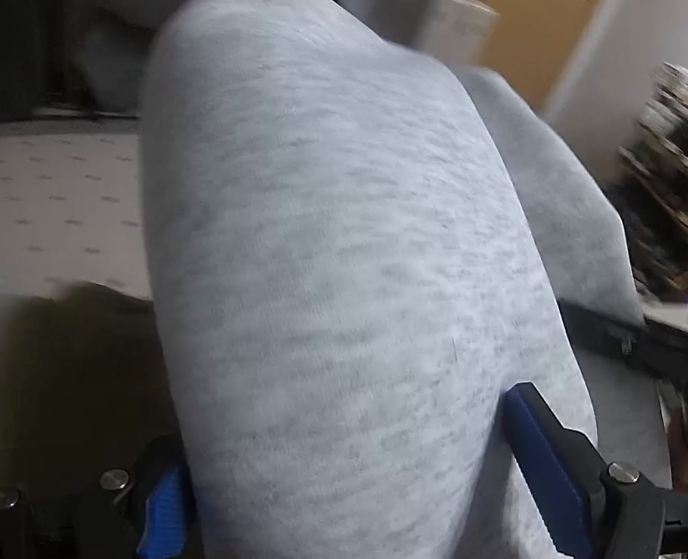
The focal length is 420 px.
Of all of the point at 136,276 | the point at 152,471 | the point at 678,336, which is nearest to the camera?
the point at 152,471

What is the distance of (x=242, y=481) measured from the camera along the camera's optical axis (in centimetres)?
7.9

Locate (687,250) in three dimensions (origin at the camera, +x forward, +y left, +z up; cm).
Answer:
(127.9, -138.1, 12.0)

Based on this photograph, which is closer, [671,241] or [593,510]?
[593,510]

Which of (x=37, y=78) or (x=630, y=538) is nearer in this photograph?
(x=630, y=538)

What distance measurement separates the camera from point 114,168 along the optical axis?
4.169 feet

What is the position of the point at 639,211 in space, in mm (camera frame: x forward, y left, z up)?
(1542, -1324, 310)

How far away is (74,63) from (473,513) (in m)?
1.89

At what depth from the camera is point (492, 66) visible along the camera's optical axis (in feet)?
6.57

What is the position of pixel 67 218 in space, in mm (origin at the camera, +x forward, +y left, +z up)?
(1072, 844, 185)

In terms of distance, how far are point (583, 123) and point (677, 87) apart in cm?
86.6

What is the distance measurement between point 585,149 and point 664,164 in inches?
30.02

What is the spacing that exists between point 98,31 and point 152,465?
1884mm

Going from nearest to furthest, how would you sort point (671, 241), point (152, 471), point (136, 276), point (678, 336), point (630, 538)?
point (630, 538) → point (152, 471) → point (678, 336) → point (136, 276) → point (671, 241)

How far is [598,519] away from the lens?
0.07 meters

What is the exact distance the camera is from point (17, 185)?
1081mm

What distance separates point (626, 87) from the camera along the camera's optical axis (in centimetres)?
175.6

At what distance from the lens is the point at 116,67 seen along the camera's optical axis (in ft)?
4.48

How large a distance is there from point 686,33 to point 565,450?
2444mm

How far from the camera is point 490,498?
10.0cm

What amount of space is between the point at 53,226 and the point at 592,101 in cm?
268.1

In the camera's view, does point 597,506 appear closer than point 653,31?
Yes

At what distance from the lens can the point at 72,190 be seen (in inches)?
45.24
